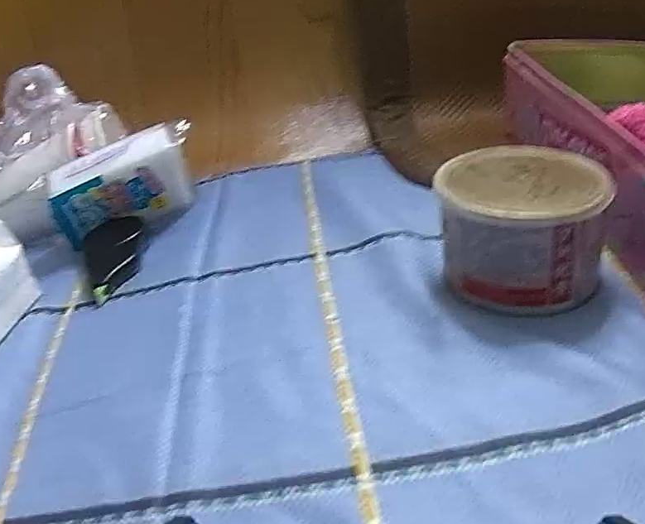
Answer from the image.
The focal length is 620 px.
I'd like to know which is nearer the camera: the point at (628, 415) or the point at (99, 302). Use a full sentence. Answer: From the camera's viewpoint, the closer of the point at (628, 415) and the point at (99, 302) is the point at (628, 415).
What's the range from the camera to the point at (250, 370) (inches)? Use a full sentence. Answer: The distance from the camera to the point at (250, 370) is 10.3 inches.
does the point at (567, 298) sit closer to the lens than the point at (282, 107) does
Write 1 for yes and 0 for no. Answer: 1
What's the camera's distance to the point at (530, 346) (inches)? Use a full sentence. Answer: By my estimate, the point at (530, 346) is 9.6 inches from the camera.
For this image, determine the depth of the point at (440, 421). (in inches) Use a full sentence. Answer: By my estimate, the point at (440, 421) is 8.6 inches from the camera.
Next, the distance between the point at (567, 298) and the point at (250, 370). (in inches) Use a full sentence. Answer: The distance separating the point at (567, 298) and the point at (250, 370) is roughly 5.7 inches.
